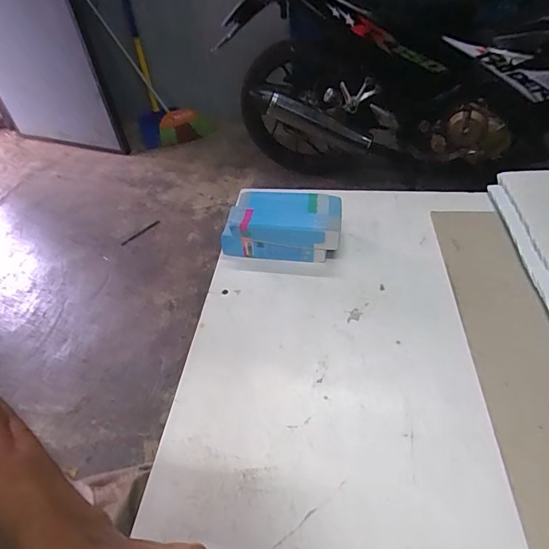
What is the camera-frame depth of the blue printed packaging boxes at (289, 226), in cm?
58.6
